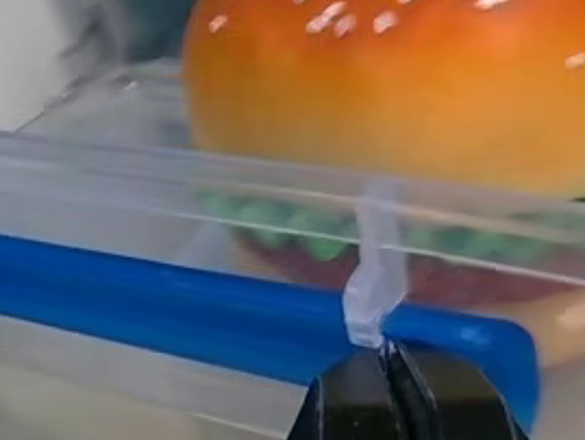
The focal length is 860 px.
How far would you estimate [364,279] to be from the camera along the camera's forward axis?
10.8cm

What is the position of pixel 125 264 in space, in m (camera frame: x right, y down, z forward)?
(-0.025, 0.007, 0.133)

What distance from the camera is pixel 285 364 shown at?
120 mm

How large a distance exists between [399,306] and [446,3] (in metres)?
0.05

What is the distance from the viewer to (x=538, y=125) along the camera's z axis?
0.425ft

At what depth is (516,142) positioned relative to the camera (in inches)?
5.10

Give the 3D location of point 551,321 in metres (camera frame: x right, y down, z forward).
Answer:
(0.033, 0.013, 0.109)

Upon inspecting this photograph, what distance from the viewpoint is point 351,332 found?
0.11 m

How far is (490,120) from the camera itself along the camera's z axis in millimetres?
129

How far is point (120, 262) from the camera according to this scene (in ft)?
0.44

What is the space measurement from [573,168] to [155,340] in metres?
0.07

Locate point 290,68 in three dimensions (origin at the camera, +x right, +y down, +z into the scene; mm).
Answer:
(0, -24, 142)

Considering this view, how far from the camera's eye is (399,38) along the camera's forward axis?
0.13 m

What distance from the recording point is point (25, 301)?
14.4 centimetres
